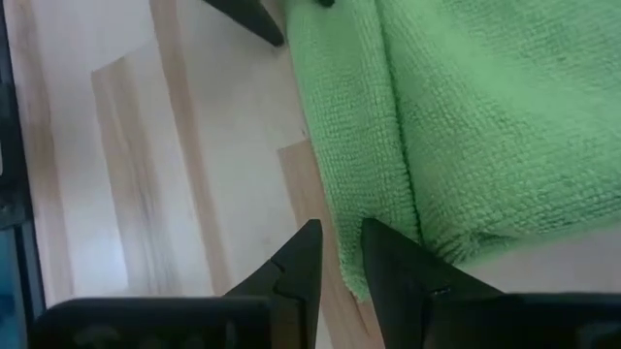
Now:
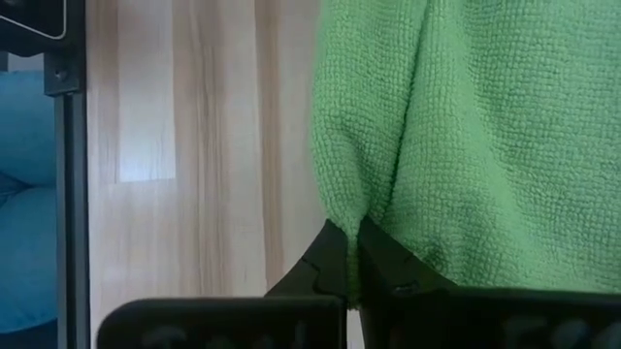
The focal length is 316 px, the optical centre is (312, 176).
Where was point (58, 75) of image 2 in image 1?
[4, 209]
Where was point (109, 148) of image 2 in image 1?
[62, 268]
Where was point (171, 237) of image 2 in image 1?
hidden
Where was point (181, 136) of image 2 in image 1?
[127, 240]
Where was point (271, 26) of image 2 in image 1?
[188, 118]
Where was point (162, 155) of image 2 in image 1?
[113, 264]
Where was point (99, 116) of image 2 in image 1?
[49, 238]
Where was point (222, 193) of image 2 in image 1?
[175, 290]
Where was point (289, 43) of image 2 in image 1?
[208, 130]
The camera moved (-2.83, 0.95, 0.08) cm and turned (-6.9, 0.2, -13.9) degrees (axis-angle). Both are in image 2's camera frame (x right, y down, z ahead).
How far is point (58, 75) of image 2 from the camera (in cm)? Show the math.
Match in image 1: (4, 209)
Lens distortion: small
Corrected for the turn = (4, 209) rotated by (6.9, -0.2, 13.9) degrees = (5, 95)
Disparity in x = 5 − 58 = -53 px
Pixels from centre = 5 − 312 = -307 px
Depth = (focal length × move right − pixels from centre × move ahead) / disparity = (316 × (-2.83) − (-307) × 0.08) / (-53) = (-894.28 − (-24.56)) / (-53) = -869.72 / (-53) = 16.4 cm
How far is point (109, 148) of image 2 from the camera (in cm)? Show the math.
Match in image 1: (62, 268)
Lens distortion: small
Corrected for the turn = (62, 268) rotated by (6.9, -0.2, 13.9) degrees = (54, 167)
Disparity in x = 54 − 109 = -55 px
Pixels from centre = 54 − 312 = -258 px
Depth = (focal length × move right − pixels from centre × move ahead) / disparity = (316 × (-2.83) − (-258) × 0.08) / (-55) = (-894.28 − (-20.64)) / (-55) = -873.64 / (-55) = 15.9 cm
